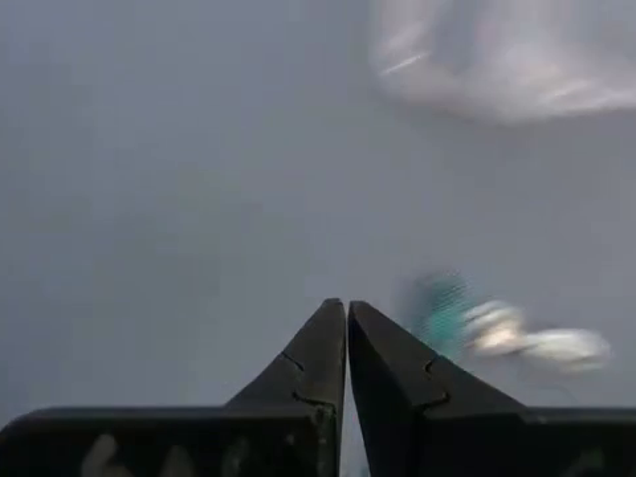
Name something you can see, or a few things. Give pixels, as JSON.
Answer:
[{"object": "white cable", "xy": [550, 347]}, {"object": "teal-green cable", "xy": [441, 318]}]

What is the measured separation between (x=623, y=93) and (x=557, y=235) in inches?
5.30

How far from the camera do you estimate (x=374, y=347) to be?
78 millimetres

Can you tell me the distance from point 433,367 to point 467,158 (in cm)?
22.5

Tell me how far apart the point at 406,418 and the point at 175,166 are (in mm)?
155

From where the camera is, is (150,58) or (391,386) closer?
(391,386)

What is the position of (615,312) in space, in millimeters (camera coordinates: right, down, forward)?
(252, 62, 365)

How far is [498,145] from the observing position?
0.927 feet

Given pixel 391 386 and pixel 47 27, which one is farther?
pixel 47 27

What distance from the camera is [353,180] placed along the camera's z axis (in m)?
0.230

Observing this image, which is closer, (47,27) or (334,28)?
(47,27)

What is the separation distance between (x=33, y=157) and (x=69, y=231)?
0.031 metres

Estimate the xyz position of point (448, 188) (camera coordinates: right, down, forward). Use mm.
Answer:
(79, -30, 264)

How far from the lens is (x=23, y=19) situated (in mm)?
155

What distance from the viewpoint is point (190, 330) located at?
0.194 m

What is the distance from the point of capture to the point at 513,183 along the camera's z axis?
11.47 inches

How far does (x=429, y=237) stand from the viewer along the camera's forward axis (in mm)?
259

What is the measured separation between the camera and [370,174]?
9.26 inches
